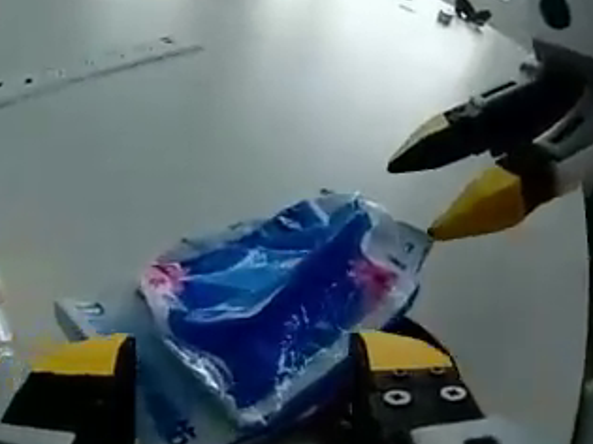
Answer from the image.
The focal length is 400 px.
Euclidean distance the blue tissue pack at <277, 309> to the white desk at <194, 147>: 19 cm
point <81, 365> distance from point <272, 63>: 47 cm
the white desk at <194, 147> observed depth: 32 cm
